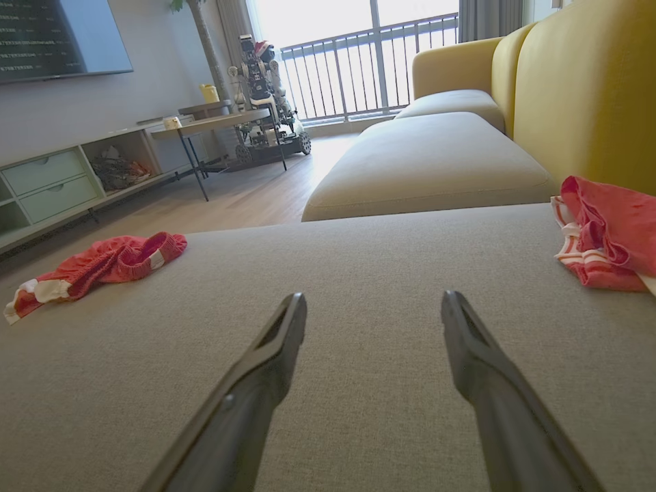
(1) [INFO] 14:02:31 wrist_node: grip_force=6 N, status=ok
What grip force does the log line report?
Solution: The log reports a grip force of 6 N.
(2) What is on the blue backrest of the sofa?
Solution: The backrest is yellow, not blue.
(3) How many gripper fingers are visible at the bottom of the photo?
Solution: There are two gripper fingers.
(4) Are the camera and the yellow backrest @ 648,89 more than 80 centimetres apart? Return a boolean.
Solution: False
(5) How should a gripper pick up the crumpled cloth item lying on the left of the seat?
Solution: Pinch a raised fold of the fabric and lift it slowly so it doesn't slip or snag.
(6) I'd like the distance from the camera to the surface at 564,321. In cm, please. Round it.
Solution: 24 centimetres.
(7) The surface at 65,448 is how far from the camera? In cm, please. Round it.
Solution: 27 centimetres.
